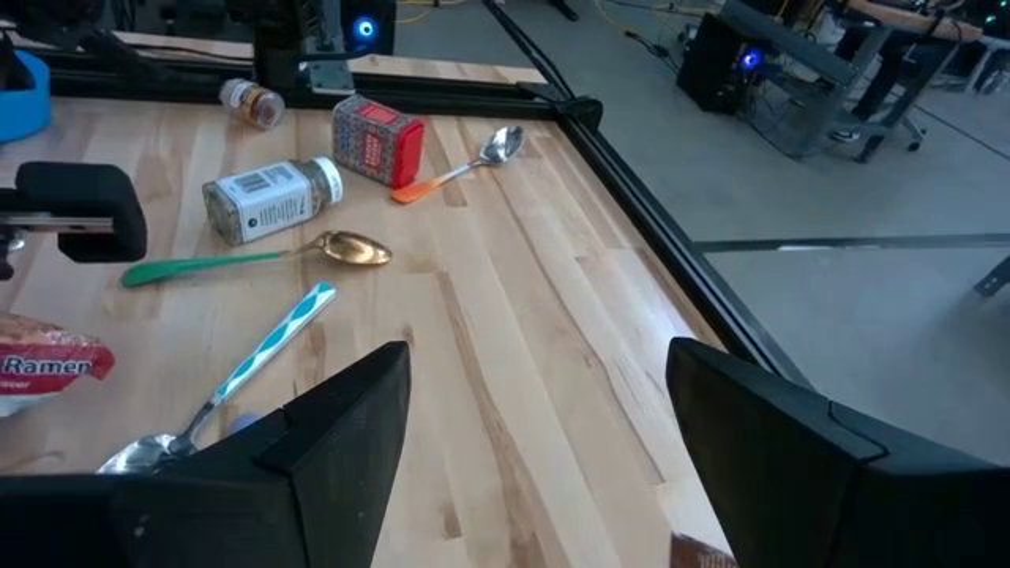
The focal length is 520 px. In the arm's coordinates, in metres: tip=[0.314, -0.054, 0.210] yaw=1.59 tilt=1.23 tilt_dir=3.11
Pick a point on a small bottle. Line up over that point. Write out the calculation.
Small bottle: pixel (264, 199)
Where the gripper would land: below the image
Error right in the image ≈ -0.183 m
Error up in the image ≈ 0.290 m
Image right, in the arm's axes = (cos(yaw), sin(yaw)) = (cos(1.59), sin(1.59)) = (-0.019, 1.000)
Image up, in the arm's axes = (-sin(yaw), cos(yaw)) = (-1.000, -0.019)
Move = error right × image right + error up × image up = -0.183 × (-0.019, 1.000) + 0.290 × (-1.000, -0.019) = (-0.287, -0.189) m
New position = tip + move = (0.314, -0.054) + (-0.287, -0.189) = (0.027, -0.243) m
Length of the move = √((-0.287)² + (-0.189)²) = 0.344 m
Lined up before moving (within 0.02 m)? 0.344 ≥ 0.02, so no
